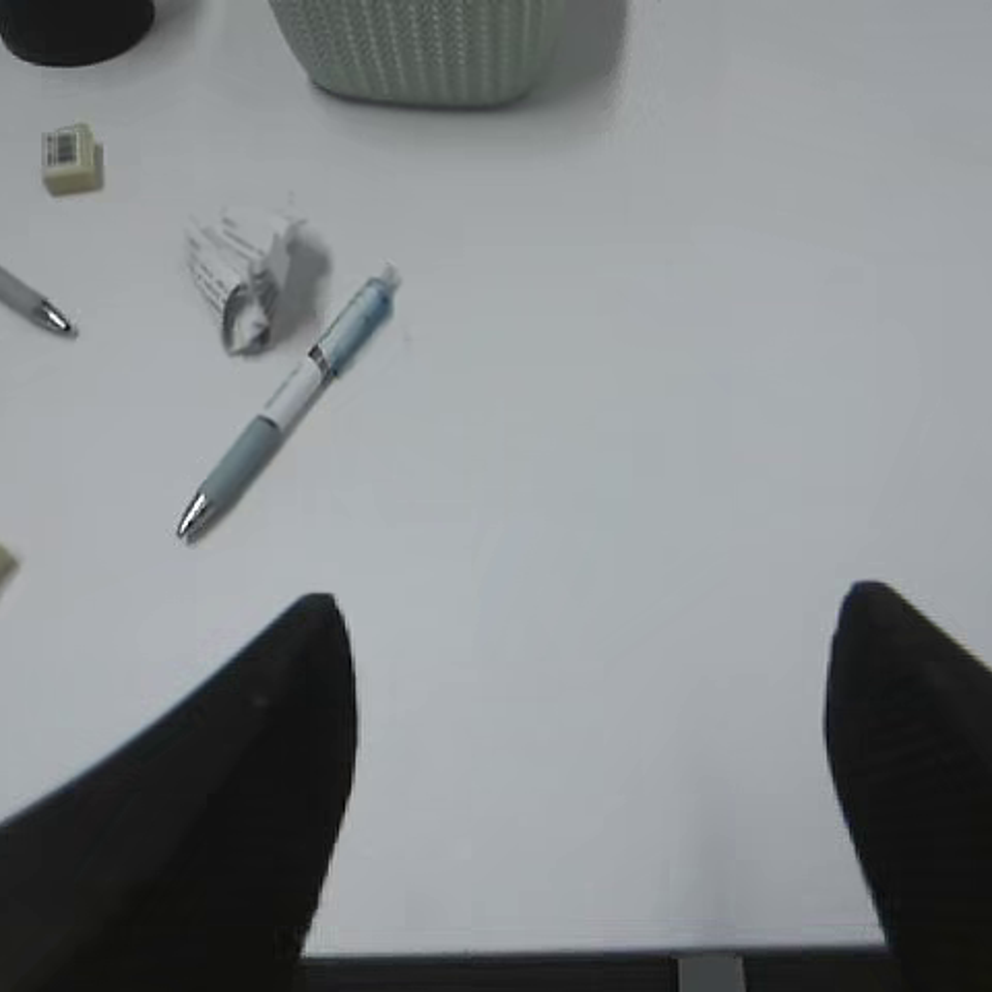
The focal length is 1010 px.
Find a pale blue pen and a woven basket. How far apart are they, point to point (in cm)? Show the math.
Pale blue pen: pixel (366, 311), depth ≈ 43.0 cm
Woven basket: pixel (430, 52), depth ≈ 47.2 cm
Offset in the image plane ≈ 12.7 cm
Depth offset = 47.2 − 43.0 = 4.2 cm
Distance = √(offset in the image plane² + depth offset²) = √(12.7² + 4.2²) = 13.4 cm
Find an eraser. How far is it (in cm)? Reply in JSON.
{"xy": [73, 170], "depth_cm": 46.0}
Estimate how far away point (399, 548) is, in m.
0.378
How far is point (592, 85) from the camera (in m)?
0.520
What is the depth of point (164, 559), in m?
0.372
